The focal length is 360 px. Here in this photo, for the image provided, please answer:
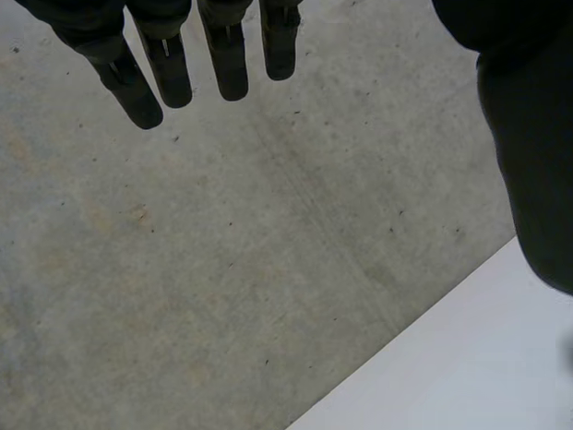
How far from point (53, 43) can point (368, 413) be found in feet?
2.44

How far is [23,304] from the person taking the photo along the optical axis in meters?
0.53

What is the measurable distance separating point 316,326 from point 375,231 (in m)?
0.20

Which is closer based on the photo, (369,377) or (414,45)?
(369,377)

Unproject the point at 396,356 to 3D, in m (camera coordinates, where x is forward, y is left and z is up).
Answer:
(0.559, -0.172, -0.222)

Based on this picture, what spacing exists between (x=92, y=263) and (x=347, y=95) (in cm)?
52.6

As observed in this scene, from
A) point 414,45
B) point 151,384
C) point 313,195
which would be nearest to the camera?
point 151,384

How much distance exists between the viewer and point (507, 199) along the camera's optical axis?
712 millimetres

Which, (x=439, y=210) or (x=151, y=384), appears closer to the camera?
(x=151, y=384)

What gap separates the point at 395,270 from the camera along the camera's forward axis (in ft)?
2.10

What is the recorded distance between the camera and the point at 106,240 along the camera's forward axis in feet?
1.84

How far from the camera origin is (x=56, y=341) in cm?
52.4

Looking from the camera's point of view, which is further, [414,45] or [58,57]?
[414,45]

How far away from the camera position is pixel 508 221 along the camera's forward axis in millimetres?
702

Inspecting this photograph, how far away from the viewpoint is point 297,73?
673mm

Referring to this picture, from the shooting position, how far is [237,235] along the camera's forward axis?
23.60 inches

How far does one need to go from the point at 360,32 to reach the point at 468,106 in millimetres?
265

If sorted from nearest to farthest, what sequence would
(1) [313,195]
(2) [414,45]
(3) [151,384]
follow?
1. (3) [151,384]
2. (1) [313,195]
3. (2) [414,45]

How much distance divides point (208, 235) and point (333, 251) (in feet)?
0.70

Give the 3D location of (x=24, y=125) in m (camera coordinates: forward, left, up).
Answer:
(0.568, 0.410, 0.139)

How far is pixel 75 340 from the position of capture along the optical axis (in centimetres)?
52.9

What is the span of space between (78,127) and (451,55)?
721mm

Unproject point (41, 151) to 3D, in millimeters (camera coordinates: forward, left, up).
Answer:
(566, 383, 99)
